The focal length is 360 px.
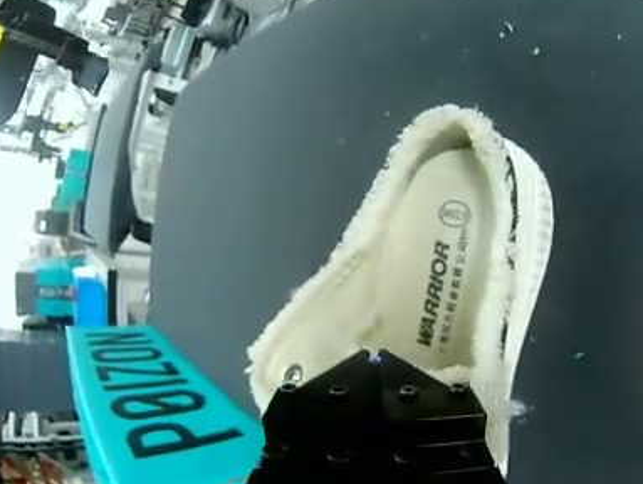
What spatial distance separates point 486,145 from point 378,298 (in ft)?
0.272

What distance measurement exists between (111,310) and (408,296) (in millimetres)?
1261

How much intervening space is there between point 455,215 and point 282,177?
17.4 cm

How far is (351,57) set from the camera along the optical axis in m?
0.244

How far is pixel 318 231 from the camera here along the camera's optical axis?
0.255 m

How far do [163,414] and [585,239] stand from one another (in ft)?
1.144

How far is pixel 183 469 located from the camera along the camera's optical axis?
21.1 cm

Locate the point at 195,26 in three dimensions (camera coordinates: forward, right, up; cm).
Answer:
(187.6, -86.1, 135.3)

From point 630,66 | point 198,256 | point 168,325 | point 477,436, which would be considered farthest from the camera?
point 168,325

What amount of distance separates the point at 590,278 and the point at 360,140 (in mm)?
166

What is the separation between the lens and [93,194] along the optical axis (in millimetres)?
1510

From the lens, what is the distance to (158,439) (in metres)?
0.240

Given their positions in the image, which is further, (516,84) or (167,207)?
(167,207)

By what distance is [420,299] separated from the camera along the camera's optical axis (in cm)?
16.0

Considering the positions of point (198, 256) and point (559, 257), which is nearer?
point (559, 257)

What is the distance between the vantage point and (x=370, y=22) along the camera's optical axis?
0.767 ft

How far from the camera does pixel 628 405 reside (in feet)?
0.337

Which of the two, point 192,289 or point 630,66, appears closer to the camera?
point 630,66

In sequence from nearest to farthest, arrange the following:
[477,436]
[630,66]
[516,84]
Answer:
[477,436] → [630,66] → [516,84]

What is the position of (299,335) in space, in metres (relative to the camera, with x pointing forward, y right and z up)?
(0.126, -0.008, -0.034)

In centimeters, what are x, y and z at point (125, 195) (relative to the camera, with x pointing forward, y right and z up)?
(101.2, -63.8, 13.9)

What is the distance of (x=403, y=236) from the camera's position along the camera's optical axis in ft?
0.529

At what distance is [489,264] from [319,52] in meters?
0.244
